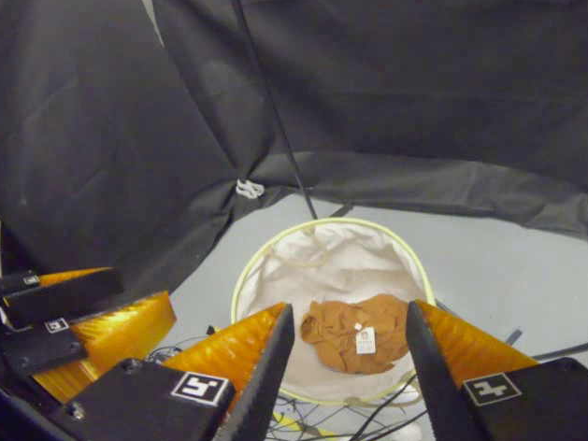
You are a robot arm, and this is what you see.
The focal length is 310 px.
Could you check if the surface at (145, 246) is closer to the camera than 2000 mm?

yep

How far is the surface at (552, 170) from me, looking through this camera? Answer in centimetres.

64.5 cm

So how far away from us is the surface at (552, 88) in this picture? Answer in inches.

18.0 in

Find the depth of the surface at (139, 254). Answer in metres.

1.108 m

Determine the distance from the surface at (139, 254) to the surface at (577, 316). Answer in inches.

58.3 in

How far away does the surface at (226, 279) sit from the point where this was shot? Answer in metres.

0.930 m

